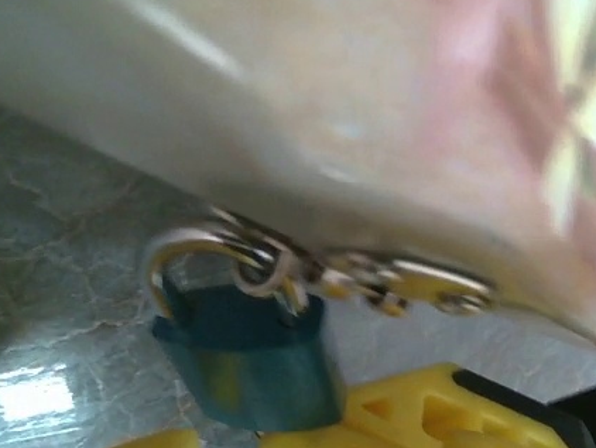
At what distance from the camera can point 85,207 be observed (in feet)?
0.35

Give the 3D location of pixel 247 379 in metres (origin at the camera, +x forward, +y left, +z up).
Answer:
(0.090, 0.008, -0.025)

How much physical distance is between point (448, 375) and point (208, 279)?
5.9cm

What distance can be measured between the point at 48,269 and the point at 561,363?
1.012 ft

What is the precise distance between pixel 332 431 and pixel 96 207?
0.06 m

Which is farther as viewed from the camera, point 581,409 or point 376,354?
point 376,354

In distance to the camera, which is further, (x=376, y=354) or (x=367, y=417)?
(x=376, y=354)

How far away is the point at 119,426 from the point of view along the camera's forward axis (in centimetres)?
12.3

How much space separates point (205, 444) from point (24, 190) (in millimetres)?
80

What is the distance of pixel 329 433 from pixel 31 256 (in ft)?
0.21

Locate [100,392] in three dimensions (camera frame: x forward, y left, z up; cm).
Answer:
(11.8, 4.2, -3.6)

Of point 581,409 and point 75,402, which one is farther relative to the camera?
point 581,409

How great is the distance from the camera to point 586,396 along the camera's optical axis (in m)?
0.15

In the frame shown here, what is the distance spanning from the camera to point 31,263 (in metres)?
0.10

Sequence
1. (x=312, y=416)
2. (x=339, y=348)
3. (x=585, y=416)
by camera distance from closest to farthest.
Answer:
(x=312, y=416)
(x=585, y=416)
(x=339, y=348)

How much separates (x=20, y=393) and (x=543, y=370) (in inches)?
11.02

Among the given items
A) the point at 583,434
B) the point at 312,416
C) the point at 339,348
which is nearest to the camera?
the point at 312,416

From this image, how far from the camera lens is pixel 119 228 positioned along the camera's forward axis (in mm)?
113

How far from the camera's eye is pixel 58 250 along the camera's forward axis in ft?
0.35

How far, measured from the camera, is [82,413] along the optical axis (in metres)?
0.12

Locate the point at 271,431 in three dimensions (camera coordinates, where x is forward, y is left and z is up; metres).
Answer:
(0.098, 0.005, -0.037)

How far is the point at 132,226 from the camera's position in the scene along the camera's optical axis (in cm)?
11.5

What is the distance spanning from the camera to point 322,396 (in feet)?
0.31
